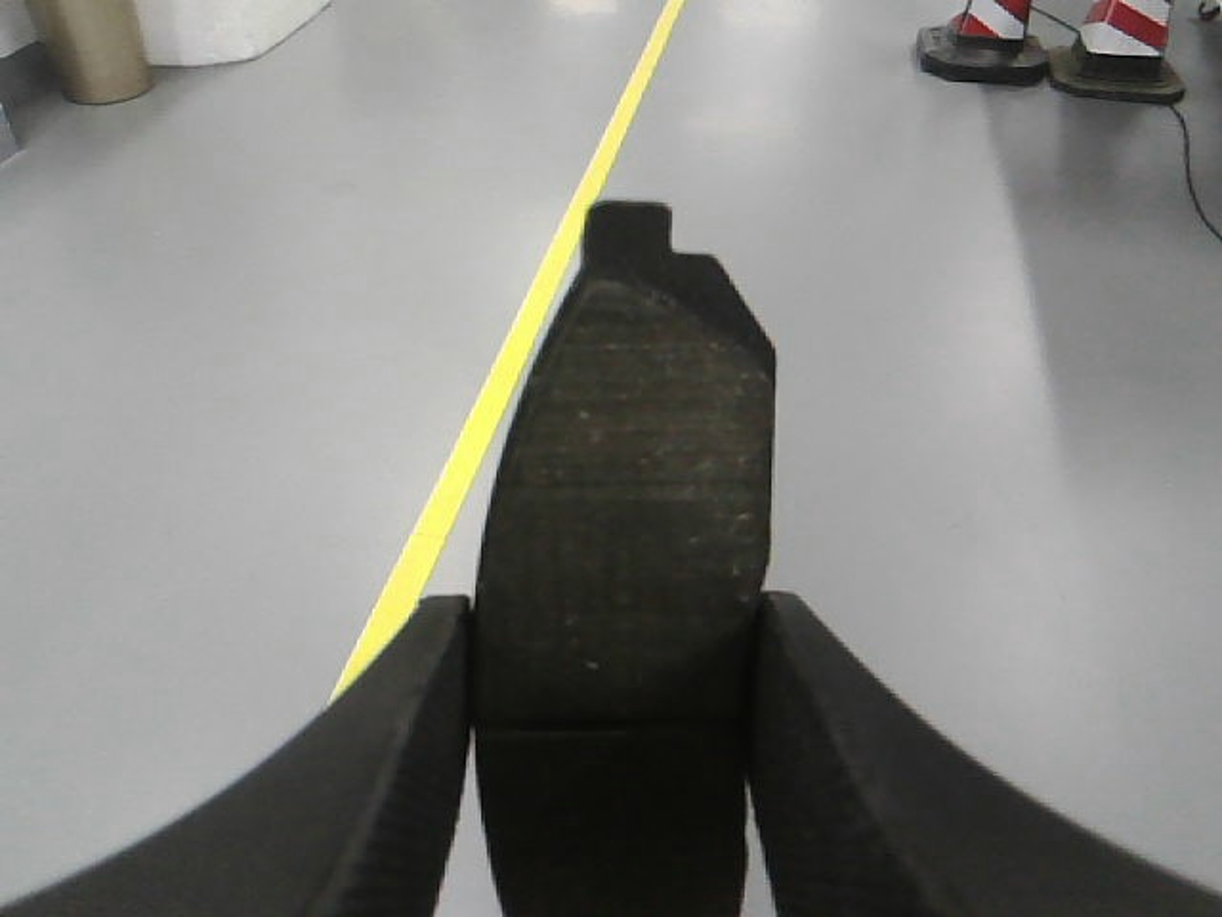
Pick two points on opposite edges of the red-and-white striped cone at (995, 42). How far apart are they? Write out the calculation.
True size ≈ 36.7 cm
Edge pixels: (919, 42), (1037, 42)
Size in the image = 1037 − 919 = 118 px
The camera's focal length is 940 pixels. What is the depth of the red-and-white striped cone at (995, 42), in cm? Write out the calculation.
Depth = focal length × true size ÷ size in the image = 940 × 36.7 ÷ 118 = 292.4 cm
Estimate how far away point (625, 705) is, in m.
0.12
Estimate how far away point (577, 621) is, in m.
0.12
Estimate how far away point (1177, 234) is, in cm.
223.1
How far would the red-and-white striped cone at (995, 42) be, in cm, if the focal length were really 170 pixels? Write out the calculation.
Depth = focal length × true size ÷ size in the image = 170 × 36.7 ÷ 118 = 52.9 cm
